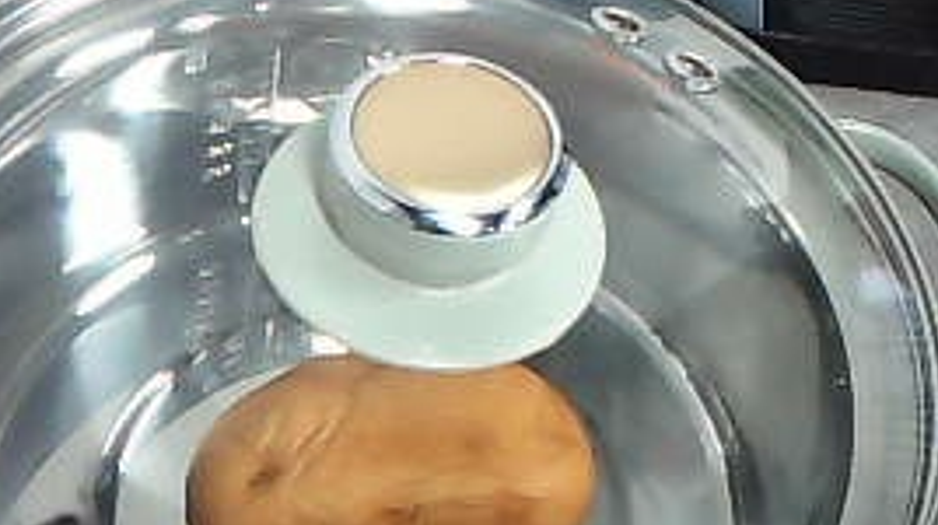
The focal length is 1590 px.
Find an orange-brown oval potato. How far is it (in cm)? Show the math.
Pixel: (348, 484)
Opposite edges: (190, 483), (593, 483)
Size in pixels = 593 - 190 = 403 px
Real size: about 9.2 cm
Depth = focal length * real size / size in pixels = 1590 * 9.2 / 403 = 36.3 cm
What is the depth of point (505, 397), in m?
0.376
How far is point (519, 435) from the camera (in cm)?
37.2
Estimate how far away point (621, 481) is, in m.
0.443
